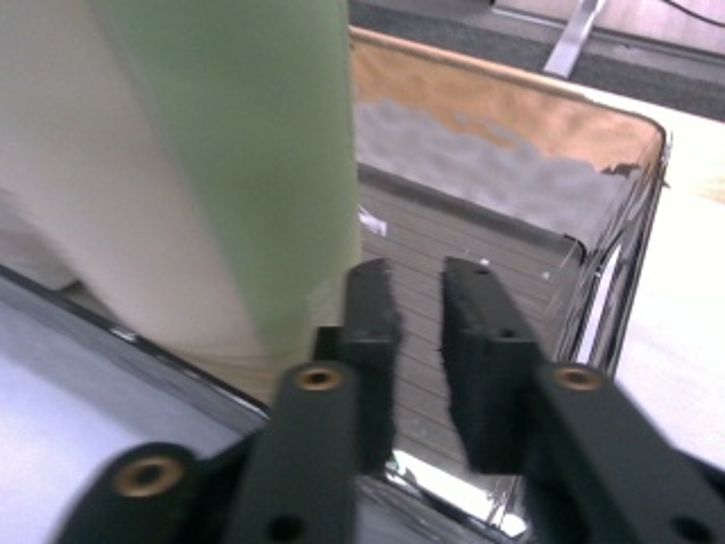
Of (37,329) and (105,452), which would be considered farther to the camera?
(37,329)

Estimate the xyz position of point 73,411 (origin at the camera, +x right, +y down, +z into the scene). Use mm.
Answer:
(-117, 57, 201)

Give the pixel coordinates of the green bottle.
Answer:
(234, 146)

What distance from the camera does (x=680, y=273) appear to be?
0.225 m

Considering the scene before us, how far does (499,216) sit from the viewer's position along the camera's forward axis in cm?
24.4

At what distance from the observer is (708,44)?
130.9 cm

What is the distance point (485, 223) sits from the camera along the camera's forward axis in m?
0.242

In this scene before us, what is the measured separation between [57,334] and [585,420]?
0.228 meters

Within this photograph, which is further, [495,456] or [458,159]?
[458,159]

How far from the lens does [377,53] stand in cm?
20.8

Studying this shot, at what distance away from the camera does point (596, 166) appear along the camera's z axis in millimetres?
200

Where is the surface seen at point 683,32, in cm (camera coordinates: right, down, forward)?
(89.2, -66.6, 133.9)

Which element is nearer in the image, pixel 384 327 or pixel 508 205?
pixel 384 327

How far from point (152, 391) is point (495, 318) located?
0.550 ft

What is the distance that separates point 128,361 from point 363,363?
12.9 cm

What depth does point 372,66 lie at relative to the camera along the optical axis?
0.215m

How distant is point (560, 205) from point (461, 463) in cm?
12.2

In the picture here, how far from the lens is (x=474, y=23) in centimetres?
141.2
